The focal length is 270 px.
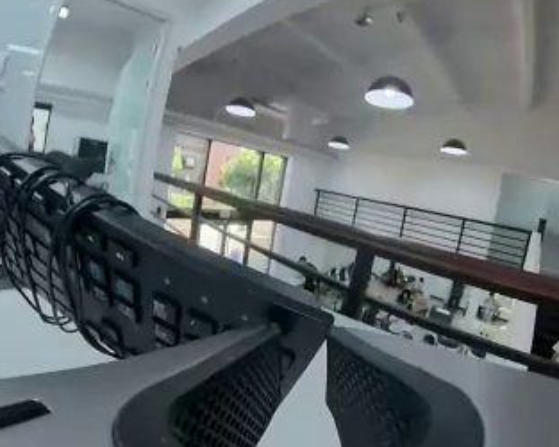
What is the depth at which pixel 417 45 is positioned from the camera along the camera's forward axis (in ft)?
9.37

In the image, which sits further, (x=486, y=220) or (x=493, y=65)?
(x=486, y=220)

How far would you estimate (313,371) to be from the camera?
20.41 inches

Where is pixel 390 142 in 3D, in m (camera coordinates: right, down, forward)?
(2.365, -1.731, 5.261)

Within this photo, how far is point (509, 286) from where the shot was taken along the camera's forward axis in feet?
1.75

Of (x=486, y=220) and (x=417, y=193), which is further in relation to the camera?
(x=417, y=193)

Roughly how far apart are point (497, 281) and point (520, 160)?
5.10 m

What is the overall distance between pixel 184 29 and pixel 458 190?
527.7 cm

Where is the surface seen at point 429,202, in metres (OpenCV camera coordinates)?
(3.094, -0.383, 5.019)

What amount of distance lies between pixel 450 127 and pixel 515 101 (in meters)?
1.33

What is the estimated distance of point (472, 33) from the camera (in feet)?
7.52

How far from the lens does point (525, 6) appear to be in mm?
1534

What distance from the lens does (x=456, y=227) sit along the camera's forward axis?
4.74m

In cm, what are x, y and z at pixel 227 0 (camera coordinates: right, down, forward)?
(-41.0, -153.8, 152.0)

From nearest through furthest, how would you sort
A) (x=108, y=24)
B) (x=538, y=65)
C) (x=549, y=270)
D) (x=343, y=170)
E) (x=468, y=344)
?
1. (x=468, y=344)
2. (x=108, y=24)
3. (x=538, y=65)
4. (x=549, y=270)
5. (x=343, y=170)

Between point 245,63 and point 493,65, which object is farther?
point 245,63

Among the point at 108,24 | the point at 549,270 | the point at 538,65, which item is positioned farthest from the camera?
the point at 549,270

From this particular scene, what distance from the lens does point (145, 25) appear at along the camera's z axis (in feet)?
5.68

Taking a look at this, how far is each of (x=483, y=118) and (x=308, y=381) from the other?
5.60m

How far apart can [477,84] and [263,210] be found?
445.4 centimetres

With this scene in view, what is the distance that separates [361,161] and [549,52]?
4.25 metres

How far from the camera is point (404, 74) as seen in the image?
11.948 feet

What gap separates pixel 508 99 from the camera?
337.2cm
